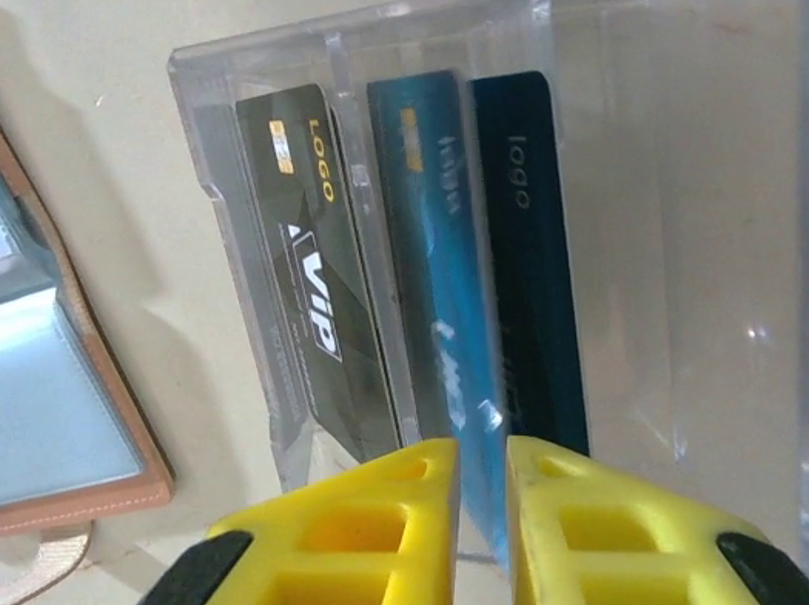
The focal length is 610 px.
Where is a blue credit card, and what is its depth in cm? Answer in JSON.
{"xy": [421, 142], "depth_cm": 9.7}
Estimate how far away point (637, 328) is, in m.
0.152
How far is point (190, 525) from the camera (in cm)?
19.5
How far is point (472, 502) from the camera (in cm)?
11.3
